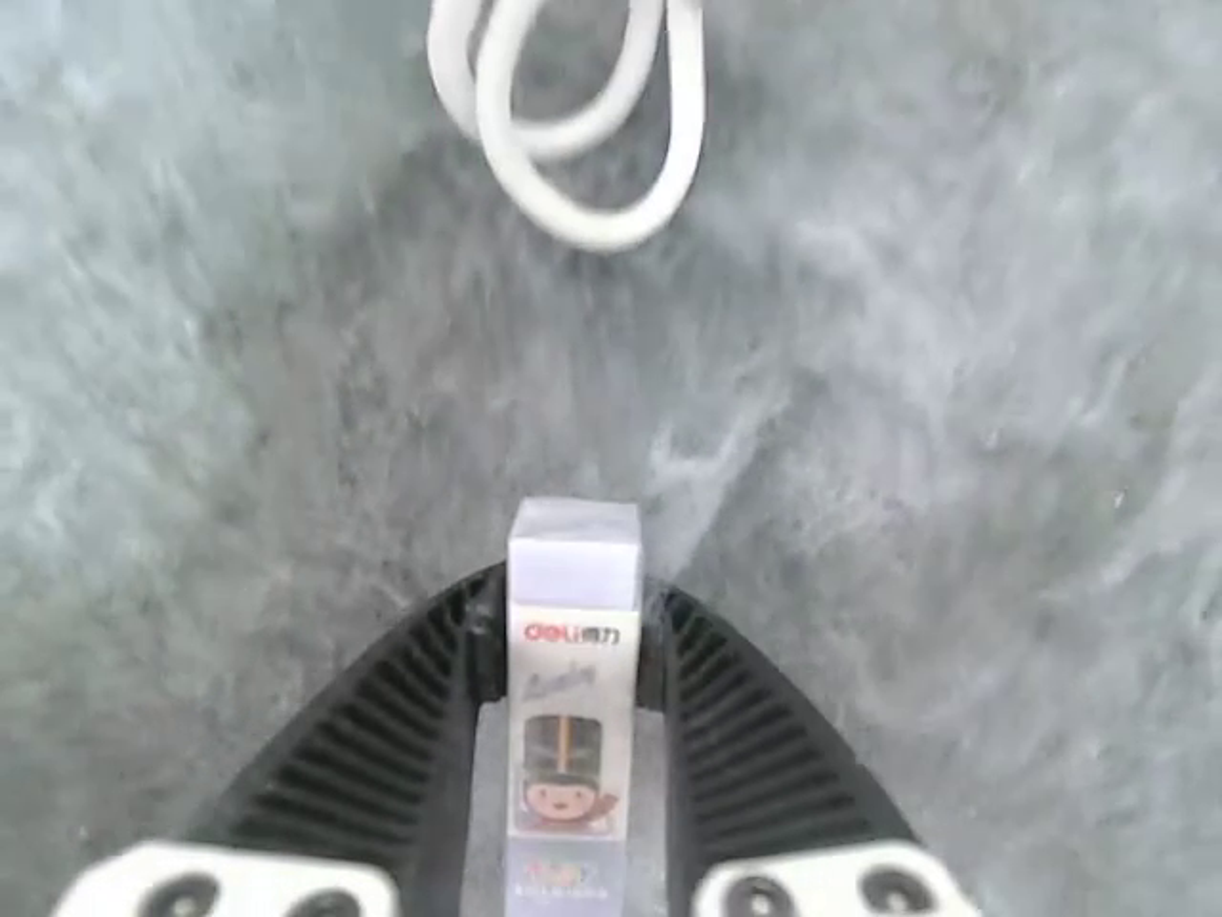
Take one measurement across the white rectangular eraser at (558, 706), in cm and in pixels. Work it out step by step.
Real size: about 1.8 cm
Edges: (509, 706), (635, 707)
Apparent size = sqrt((635 - 509)^2 + (707 - 706)^2) = 126 px
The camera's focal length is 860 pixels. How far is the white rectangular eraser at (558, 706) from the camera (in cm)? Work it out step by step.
Distance = focal length * real size / apparent size = 860 * 1.8 / 126 = 12.3 cm
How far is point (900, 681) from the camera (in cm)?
17.8
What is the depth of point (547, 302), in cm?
17.3
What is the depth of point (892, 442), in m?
0.18
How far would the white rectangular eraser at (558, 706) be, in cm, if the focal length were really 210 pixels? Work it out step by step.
Distance = focal length * real size / apparent size = 210 * 1.8 / 126 = 3.0 cm
